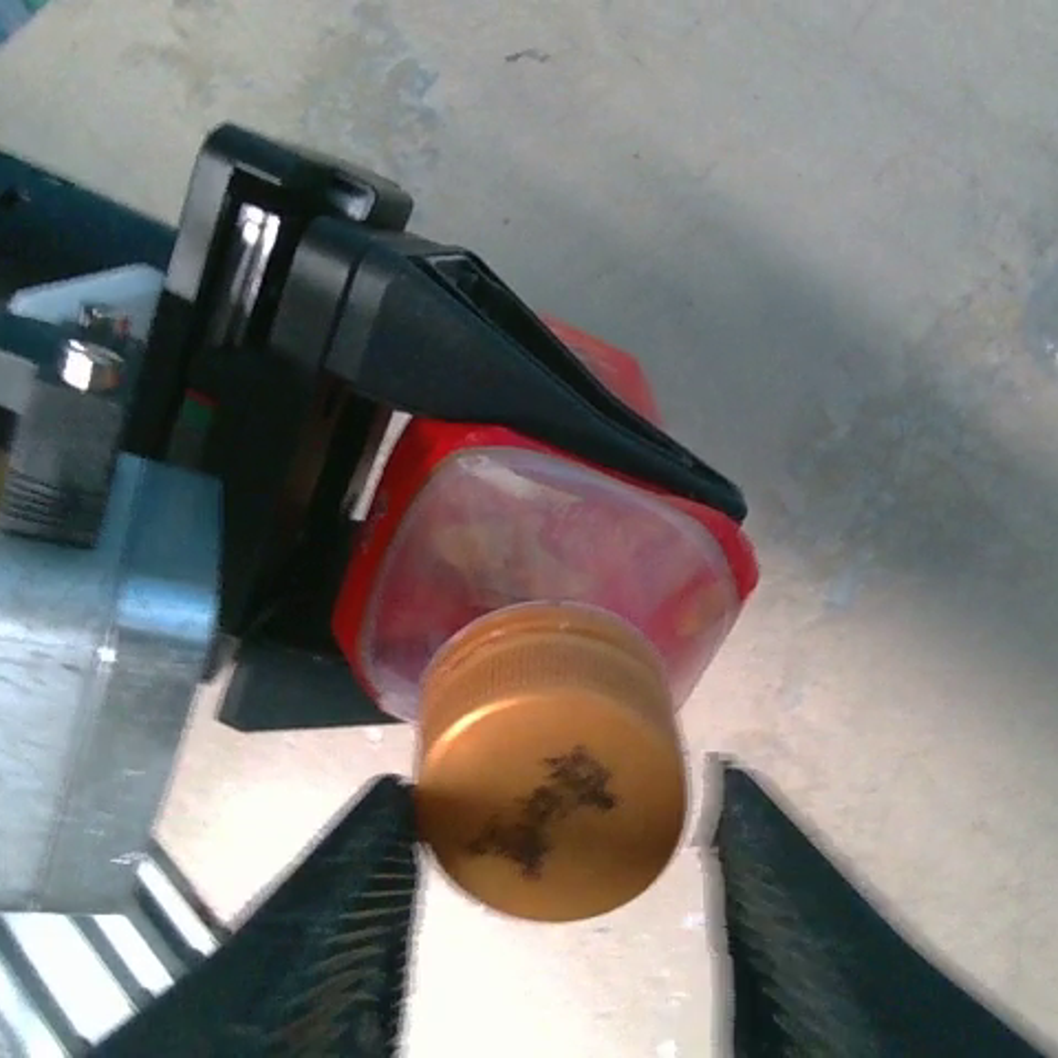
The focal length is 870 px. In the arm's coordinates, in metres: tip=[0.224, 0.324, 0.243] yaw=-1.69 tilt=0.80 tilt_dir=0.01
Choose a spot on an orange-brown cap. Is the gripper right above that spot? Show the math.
Orange-brown cap: pixel (552, 763)
Spot straight below the gripper: (564, 818)
Gap right in the picture ≈ 0.000 m
Gap up in the picture ≈ 0.006 m
Picture right, in the arm's axes = (cos(yaw), sin(yaw)) = (cos(-1.69), sin(-1.69)) = (-0.119, -0.993)
Picture up, in the arm's axes = (-sin(yaw), cos(yaw)) = (0.993, -0.119)
Move = gap right · picture right + gap up · picture up = 0.000 · (-0.119, -0.993) + 0.006 · (0.993, -0.119) = (0.006, -0.001) m
New position = tip + move = (0.224, 0.324) + (0.006, -0.001) = (0.230, 0.323) m
Distance to move = √(0.006² + (-0.001)²) = 0.006 m
Lined up (within 0.02 m)? 0.006 < 0.02, so yes
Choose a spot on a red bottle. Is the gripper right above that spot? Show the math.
Red bottle: pixel (554, 530)
Spot straight below the gripper: (564, 818)
Gap right in the picture ≈ -0.004 m
Gap up in the picture ≈ 0.039 m
Picture right, in the arm's axes = (cos(yaw), sin(yaw)) = (cos(-1.69), sin(-1.69)) = (-0.119, -0.993)
Picture up, in the arm's axes = (-sin(yaw), cos(yaw)) = (0.993, -0.119)
Move = gap right · picture right + gap up · picture up = -0.004 · (-0.119, -0.993) + 0.039 · (0.993, -0.119) = (0.039, -0.001) m
New position = tip + move = (0.224, 0.324) + (0.039, -0.001) = (0.263, 0.323) m
Distance to move = √(0.039² + (-0.001)²) = 0.039 m
Lined up (within 0.02 m)? 0.039 ≥ 0.02, so no
